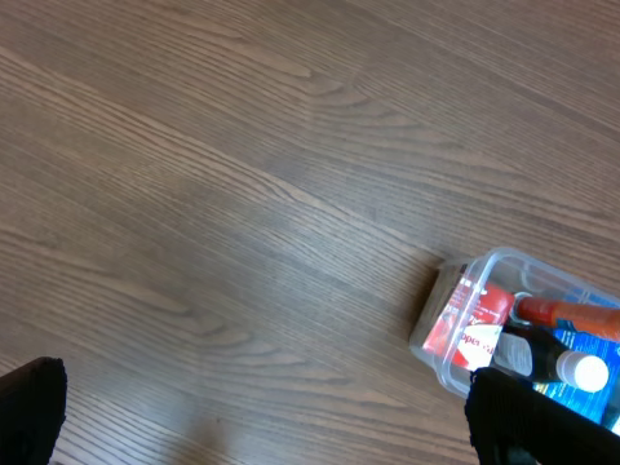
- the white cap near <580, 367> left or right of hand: Right.
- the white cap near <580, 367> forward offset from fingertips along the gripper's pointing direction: 18.8 centimeters.
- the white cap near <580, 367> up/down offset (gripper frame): 17.6 centimeters down.
